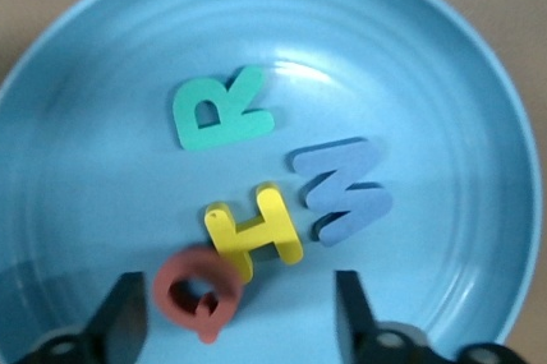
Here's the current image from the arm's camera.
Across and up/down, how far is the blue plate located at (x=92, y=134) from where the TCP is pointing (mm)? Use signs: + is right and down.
(-52, -50)

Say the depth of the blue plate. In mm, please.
173

